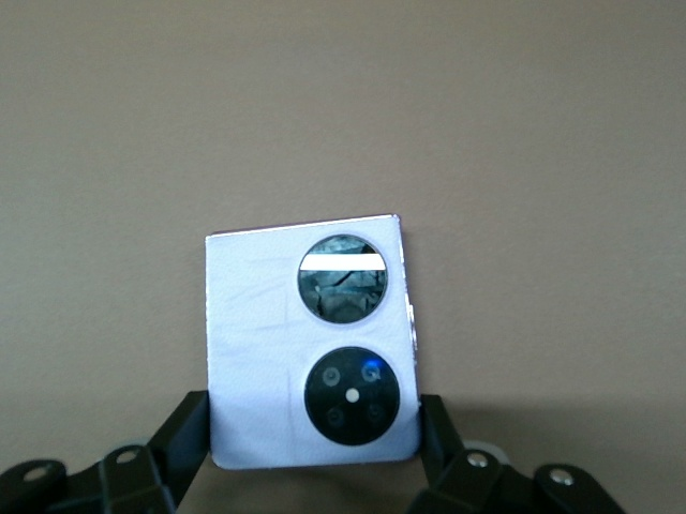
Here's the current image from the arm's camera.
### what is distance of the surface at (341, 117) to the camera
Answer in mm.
Maybe 184 mm.

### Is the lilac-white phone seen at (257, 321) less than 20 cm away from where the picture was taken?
yes

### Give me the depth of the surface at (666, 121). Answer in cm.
The surface at (666, 121) sits about 17 cm away.

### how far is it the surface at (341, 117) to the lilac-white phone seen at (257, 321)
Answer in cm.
~10 cm

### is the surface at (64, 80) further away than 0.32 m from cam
no

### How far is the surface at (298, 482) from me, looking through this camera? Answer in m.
Depth: 0.15 m.

